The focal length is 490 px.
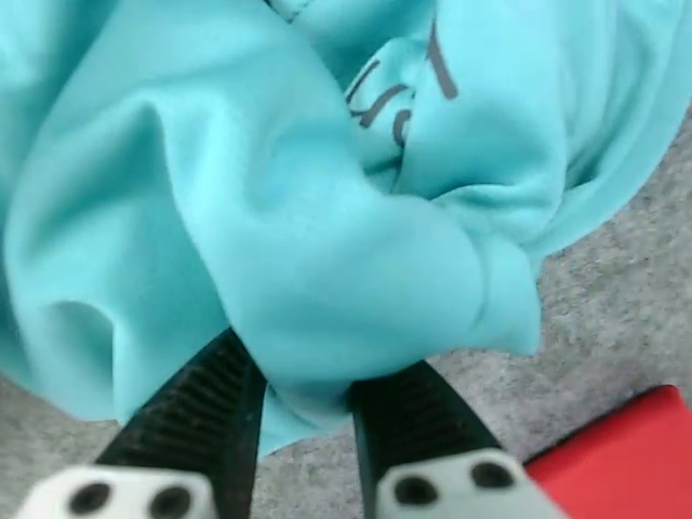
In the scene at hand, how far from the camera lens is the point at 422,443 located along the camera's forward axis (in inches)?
3.42

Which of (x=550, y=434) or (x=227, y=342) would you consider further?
(x=550, y=434)

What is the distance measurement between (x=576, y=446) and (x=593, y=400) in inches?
0.67

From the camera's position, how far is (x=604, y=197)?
0.428 ft

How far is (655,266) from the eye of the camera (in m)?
0.151

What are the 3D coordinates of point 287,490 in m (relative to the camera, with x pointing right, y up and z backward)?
(-0.020, -0.091, -0.190)

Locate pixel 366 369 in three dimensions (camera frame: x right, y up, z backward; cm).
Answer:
(0.6, -2.6, -11.1)

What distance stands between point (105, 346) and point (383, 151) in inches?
3.87

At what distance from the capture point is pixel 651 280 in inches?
6.04

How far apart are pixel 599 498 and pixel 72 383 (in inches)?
7.02

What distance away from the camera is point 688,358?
0.166m

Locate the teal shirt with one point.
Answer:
(271, 216)

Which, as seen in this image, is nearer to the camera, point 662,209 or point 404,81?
point 404,81

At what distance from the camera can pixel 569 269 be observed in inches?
5.96

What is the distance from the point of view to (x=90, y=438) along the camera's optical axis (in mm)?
180

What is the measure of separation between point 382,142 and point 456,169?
0.020 meters

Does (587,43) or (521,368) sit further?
(521,368)

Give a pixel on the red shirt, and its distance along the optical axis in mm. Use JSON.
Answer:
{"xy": [627, 455], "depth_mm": 166}

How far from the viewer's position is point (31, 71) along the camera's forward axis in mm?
122
